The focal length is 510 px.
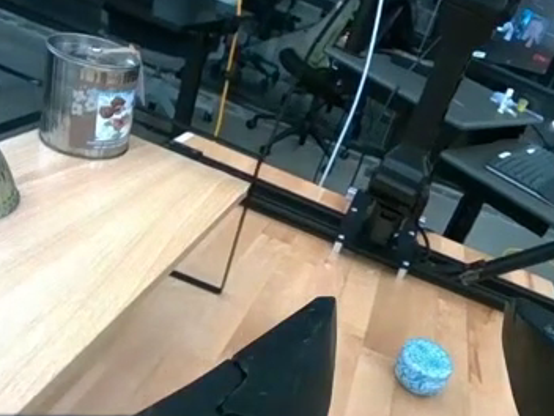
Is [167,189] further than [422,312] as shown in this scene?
No

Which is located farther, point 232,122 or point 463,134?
point 232,122

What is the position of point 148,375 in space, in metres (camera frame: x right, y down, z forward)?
(-0.116, 0.156, 0.493)

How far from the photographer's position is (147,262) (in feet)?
1.320

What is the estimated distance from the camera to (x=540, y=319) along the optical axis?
84 millimetres

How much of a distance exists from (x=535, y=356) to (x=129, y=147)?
515mm

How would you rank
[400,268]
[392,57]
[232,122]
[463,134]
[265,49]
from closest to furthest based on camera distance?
[400,268] < [463,134] < [392,57] < [232,122] < [265,49]

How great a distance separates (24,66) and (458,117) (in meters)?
2.793

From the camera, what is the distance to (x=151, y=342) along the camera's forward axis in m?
0.529

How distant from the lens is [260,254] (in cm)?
71.5

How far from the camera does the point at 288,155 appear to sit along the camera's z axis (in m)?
3.139

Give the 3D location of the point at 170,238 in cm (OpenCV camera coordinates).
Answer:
(-8.4, 2.5, 43.7)

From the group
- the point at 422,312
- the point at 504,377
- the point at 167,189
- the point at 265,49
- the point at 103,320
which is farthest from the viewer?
the point at 265,49

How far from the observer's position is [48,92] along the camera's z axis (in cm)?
49.3

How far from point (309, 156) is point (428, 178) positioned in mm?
2502

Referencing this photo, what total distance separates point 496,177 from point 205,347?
32.54 inches

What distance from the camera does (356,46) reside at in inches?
53.96

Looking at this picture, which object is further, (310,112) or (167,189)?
(310,112)

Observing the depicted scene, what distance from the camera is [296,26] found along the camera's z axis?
11.765 ft

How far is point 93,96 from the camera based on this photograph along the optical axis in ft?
1.582

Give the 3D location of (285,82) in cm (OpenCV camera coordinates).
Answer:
(7.2, -85.6, 358.2)

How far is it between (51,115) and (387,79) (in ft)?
3.023
